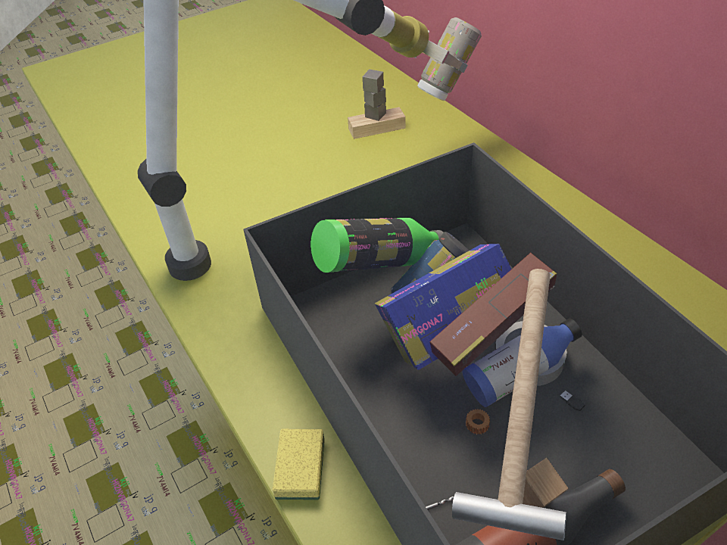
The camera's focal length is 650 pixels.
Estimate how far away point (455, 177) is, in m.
1.082
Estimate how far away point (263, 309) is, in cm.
104.9
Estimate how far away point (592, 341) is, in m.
0.965
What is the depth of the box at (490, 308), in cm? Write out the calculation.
Physical span ≈ 5.0 cm
Edge pixels: (480, 297), (507, 328)
Span in the image = √((507 - 480)² + (328 - 297)²) = 41 px
Depth = focal length × physical span / span in the image = 650 × 5.0 / 41 = 79.3 cm
